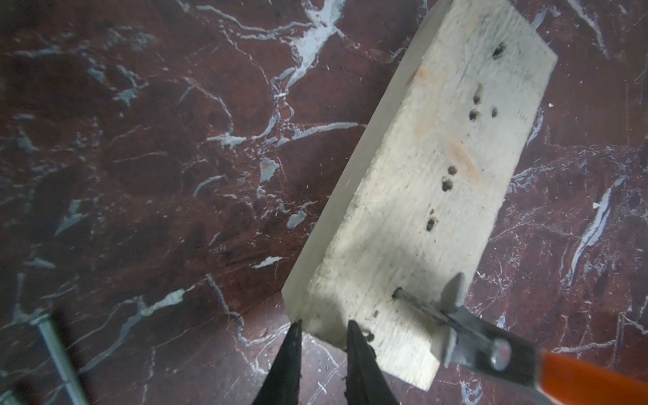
**Question:** From this vantage point, how far off is pixel (153,150)?
Options: 7.4 cm | 18.1 cm | 11.6 cm
**Answer:** 11.6 cm

**Question:** For this image, determine the depth of pixel (525,106).
Options: 7.9 cm | 13.5 cm
**Answer:** 13.5 cm

**Question:** Distance of pixel (121,252) from camera < 23 cm?
Options: Yes | No
**Answer:** Yes

**Question:** From this vantage point, how far off is pixel (525,181)?
Options: 18.8 cm | 36.6 cm | 5.0 cm | 9.7 cm
**Answer:** 18.8 cm

